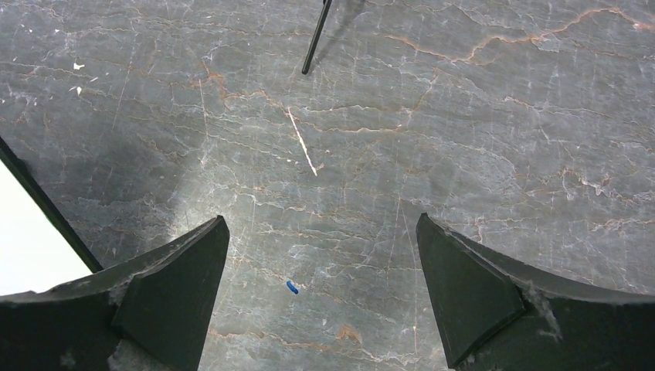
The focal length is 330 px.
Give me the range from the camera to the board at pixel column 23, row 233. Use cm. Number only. 21.2
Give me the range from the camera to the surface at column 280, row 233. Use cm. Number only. 28.5
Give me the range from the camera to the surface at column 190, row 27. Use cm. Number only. 32.2
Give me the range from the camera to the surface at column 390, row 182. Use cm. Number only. 29.0
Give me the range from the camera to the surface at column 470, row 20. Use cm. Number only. 31.5
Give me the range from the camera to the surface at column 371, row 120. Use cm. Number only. 30.0
